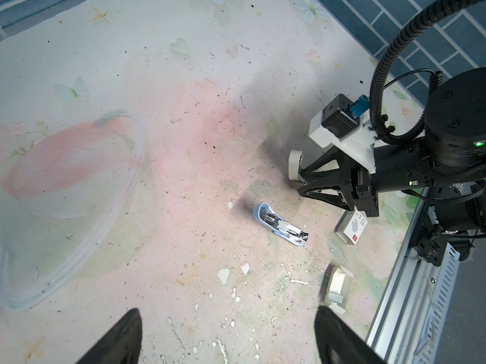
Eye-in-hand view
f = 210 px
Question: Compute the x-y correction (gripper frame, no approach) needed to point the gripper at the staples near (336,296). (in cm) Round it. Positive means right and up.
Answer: (18, -21)

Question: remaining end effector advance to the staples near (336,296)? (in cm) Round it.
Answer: 18

